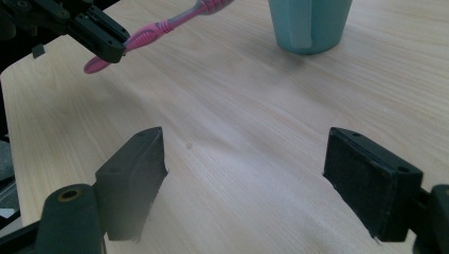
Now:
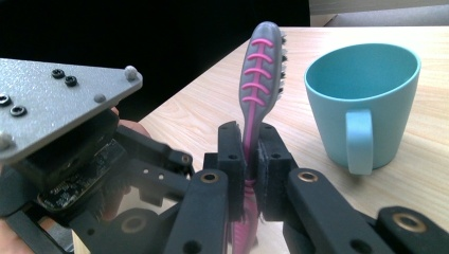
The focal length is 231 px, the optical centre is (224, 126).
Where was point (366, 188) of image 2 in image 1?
[306, 68]
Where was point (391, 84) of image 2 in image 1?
out of view
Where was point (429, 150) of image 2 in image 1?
[369, 37]
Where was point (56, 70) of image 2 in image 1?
moved
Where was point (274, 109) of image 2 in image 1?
[233, 5]
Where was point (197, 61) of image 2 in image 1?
out of view
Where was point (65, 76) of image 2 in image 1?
moved
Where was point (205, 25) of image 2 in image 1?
out of view
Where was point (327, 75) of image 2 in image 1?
out of view
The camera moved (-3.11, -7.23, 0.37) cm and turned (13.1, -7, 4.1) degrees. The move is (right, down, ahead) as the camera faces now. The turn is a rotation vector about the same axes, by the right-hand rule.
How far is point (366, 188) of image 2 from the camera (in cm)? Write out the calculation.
In image 1: (306, 68)
Lens distortion: small
Corrected for the turn = (306, 68) rotated by (-13.1, 7, -4.1) degrees = (333, 114)
Shift in y = 114 − 188 = -74 px
Pixels from centre = 114 − 126 = -12 px
Depth = (focal length × move down − pixels from centre × move ahead) / shift = (231 × (-7.23) − (-12) × 0.37) / (-74) = (-1670.13 − (-4.44)) / (-74) = -1665.69 / (-74) = 22.5 cm
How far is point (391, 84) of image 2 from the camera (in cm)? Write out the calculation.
In image 1: out of view, so can't triangulate
Depth by eye ≈ 22.4 cm
